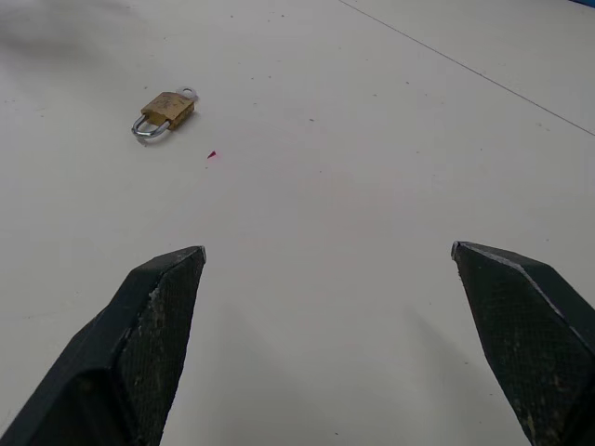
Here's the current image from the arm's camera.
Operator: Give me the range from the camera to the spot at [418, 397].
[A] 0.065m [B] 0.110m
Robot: [B]
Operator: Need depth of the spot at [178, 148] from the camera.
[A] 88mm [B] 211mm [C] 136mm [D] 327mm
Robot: [B]
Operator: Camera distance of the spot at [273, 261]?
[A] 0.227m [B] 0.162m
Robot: [B]
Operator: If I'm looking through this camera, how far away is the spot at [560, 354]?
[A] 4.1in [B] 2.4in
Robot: [B]
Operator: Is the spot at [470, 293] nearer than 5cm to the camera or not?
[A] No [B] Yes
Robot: [A]
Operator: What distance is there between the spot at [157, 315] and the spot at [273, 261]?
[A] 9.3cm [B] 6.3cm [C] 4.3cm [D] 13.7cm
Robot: [A]
